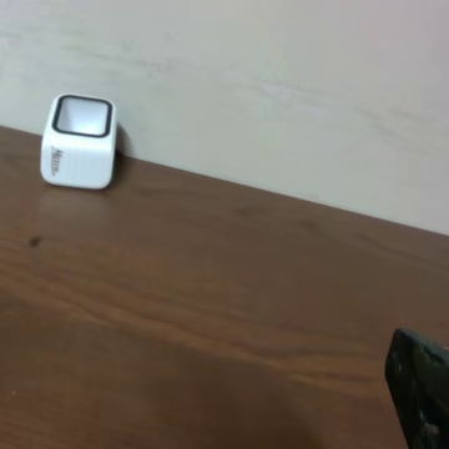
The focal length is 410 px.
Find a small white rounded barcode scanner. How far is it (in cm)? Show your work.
Location: (77, 142)
Opposite edges: (42, 137), (114, 144)
Size in pixels = √((114 - 42)² + (144 - 137)²) = 72 px
True size ≈ 8.6 cm
Distance = focal length × true size / size in pixels = 410 × 8.6 / 72 = 49.0 cm
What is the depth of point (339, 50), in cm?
49.8
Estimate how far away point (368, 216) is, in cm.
58.6
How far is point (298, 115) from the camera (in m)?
0.543
